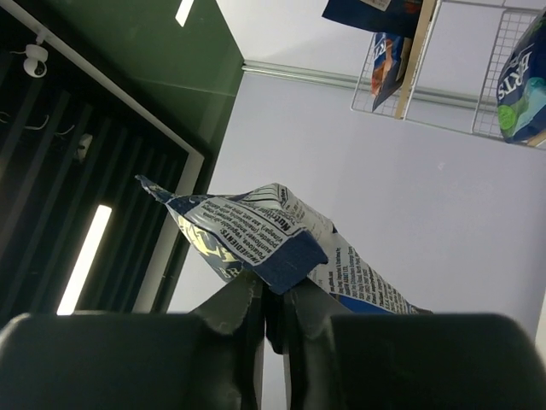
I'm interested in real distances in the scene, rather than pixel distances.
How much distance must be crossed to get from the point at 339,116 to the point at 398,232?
379 millimetres

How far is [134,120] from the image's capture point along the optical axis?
7.797ft

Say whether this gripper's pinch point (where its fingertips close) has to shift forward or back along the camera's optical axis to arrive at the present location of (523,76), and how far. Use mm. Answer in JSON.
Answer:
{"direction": "forward", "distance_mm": 201}

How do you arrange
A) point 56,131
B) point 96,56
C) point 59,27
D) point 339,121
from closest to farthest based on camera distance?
point 339,121
point 59,27
point 56,131
point 96,56

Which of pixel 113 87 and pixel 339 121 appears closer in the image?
pixel 339 121

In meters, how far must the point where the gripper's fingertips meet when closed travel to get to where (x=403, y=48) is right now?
0.30

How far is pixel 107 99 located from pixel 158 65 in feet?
1.33

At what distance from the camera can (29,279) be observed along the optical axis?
1.95 meters

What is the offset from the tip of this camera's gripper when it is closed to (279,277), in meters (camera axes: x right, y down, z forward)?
(0.003, 0.002, -0.046)

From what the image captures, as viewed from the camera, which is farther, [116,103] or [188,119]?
[188,119]

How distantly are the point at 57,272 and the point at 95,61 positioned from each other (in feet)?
4.48

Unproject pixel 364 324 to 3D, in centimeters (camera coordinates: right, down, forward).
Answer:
(1.0, 1.4, 3.9)

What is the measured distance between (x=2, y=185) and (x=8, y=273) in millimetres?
489

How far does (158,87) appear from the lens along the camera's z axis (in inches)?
95.59

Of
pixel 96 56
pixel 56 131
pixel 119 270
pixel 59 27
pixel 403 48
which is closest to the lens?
pixel 403 48

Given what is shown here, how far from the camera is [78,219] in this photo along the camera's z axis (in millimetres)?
2180

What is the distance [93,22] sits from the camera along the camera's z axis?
191.1 centimetres

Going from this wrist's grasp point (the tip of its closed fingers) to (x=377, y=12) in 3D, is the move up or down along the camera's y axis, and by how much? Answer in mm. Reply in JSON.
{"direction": "up", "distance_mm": 196}

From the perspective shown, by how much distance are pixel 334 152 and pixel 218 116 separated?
6.145 ft

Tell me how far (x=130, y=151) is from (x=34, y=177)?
2.522ft

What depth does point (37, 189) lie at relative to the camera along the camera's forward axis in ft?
6.31

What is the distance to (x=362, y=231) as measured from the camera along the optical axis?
0.92m

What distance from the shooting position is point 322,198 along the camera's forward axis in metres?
0.96

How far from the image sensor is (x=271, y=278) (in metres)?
0.10

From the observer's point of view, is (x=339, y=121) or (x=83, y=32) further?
(x=83, y=32)

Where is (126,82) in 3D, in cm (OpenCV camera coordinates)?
(-105.5, -88.9, 233.7)

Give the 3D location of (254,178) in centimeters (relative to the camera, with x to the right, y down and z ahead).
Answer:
(-6.6, -9.1, 102.5)
